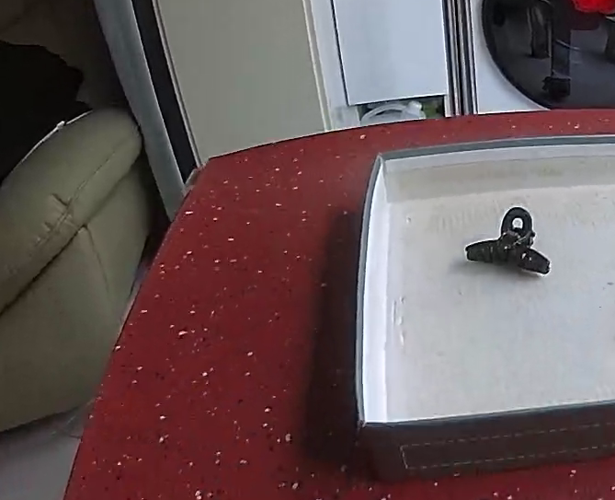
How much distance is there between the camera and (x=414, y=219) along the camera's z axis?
13.52 inches

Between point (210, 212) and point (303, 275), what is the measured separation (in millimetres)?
134

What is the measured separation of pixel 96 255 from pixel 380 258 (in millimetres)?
710

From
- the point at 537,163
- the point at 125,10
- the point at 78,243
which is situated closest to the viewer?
the point at 537,163

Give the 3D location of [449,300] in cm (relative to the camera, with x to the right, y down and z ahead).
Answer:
(7.0, 2.5, 27.4)

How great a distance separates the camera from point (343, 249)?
342 millimetres

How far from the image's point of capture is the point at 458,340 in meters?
0.249

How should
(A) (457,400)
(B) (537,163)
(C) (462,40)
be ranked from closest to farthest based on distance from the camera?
(A) (457,400) → (B) (537,163) → (C) (462,40)

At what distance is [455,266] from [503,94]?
104.5 centimetres

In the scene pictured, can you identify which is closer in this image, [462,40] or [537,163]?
[537,163]

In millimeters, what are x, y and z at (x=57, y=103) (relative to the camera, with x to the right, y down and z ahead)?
(-549, -329, 1113)

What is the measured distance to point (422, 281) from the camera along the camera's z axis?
0.957 feet

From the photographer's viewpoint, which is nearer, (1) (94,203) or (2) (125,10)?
(1) (94,203)

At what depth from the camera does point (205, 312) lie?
1.080 ft

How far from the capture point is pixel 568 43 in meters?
1.110

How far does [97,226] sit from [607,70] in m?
1.079

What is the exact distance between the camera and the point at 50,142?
95.2cm

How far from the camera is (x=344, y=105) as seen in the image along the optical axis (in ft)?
4.212

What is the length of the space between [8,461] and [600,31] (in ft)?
5.178

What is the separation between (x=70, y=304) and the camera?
873mm

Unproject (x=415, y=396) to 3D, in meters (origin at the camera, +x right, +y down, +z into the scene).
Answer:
(0.045, 0.061, 0.230)

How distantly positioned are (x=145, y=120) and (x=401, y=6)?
0.577 metres
